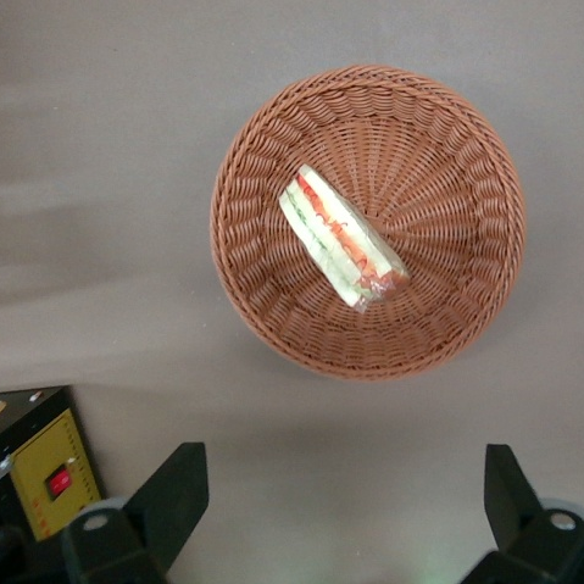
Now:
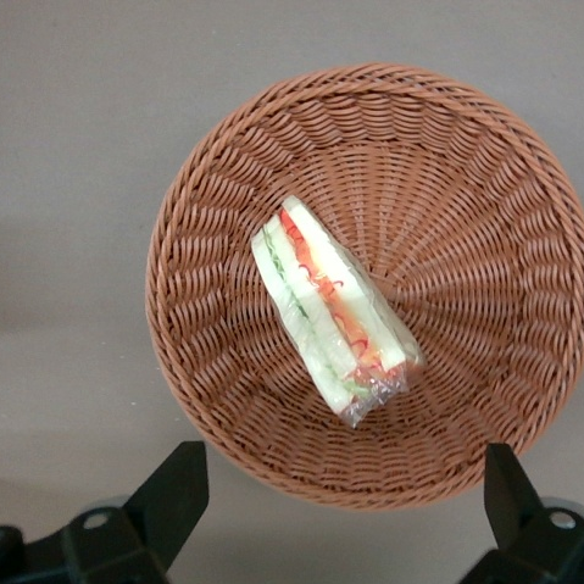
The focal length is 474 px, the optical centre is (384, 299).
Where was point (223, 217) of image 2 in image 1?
[257, 184]
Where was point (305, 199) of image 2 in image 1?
[314, 165]
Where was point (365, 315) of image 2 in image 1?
[363, 243]
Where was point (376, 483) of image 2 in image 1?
[382, 362]
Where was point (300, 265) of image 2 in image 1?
[317, 214]
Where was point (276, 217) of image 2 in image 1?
[294, 181]
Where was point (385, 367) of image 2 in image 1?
[379, 275]
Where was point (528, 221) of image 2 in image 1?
[475, 167]
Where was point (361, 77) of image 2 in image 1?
[346, 76]
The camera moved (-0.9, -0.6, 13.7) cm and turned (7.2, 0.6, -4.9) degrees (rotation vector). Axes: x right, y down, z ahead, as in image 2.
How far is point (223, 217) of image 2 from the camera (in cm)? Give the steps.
In image 1: (257, 184)
Lens distortion: small
Without the rotation = (257, 184) rotated by (-7.2, -0.6, 4.9) degrees = (262, 235)
Shift in x = 262 - 223 = 39 px
Pixels from centre = 262 - 384 = -122 px
Depth = (focal length × move right - pixels from centre × move ahead) / shift = (474 × (-0.9) - (-122) × 13.7) / 39 = (-426.6 - (-1671.4)) / 39 = 1244.8 / 39 = 31.9 cm
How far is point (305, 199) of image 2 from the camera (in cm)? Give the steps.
In image 1: (314, 165)
Lens distortion: small
Without the rotation = (314, 165) rotated by (-7.2, -0.6, 4.9) degrees = (320, 222)
Shift in y = 222 - 199 = 23 px
Pixels from centre = 222 - 299 = -77 px
Depth = (focal length × move down - pixels from centre × move ahead) / shift = (474 × (-0.6) - (-77) × 13.7) / 23 = (-284.4 - (-1054.9)) / 23 = 770.5 / 23 = 33.5 cm
